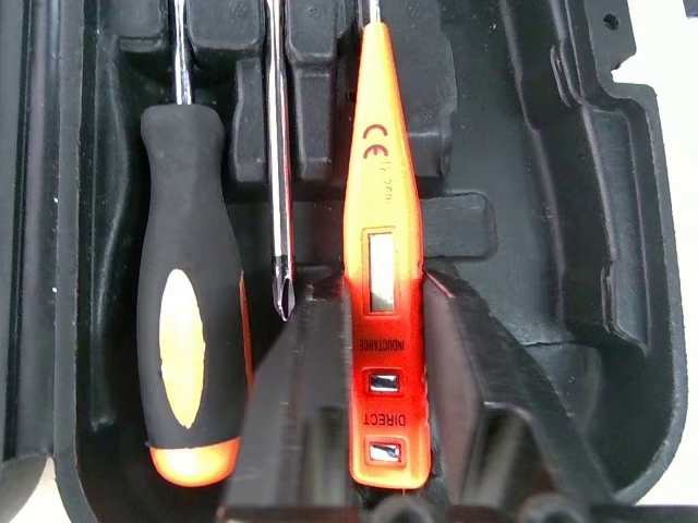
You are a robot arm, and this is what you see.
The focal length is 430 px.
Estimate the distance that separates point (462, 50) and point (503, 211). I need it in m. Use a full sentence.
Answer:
Point (503, 211) lies at a distance from point (462, 50) of about 0.05 metres.
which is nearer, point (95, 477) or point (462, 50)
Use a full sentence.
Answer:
In this photo, of point (95, 477) and point (462, 50), the one closer to the camera is point (95, 477).
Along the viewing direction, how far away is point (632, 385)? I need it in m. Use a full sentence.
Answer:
From the look of it, point (632, 385) is 0.11 metres from the camera.
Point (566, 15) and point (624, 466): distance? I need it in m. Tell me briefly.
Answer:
Point (566, 15) and point (624, 466) sit about 0.12 metres from each other.
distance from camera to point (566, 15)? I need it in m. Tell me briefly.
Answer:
Along the camera's viewing axis, point (566, 15) is 0.12 metres out.
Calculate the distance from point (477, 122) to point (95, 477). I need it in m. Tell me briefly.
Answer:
distance from point (477, 122) to point (95, 477) is roughly 0.12 metres
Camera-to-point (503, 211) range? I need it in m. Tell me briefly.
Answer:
Point (503, 211) appears at a camera distance of 0.12 metres.
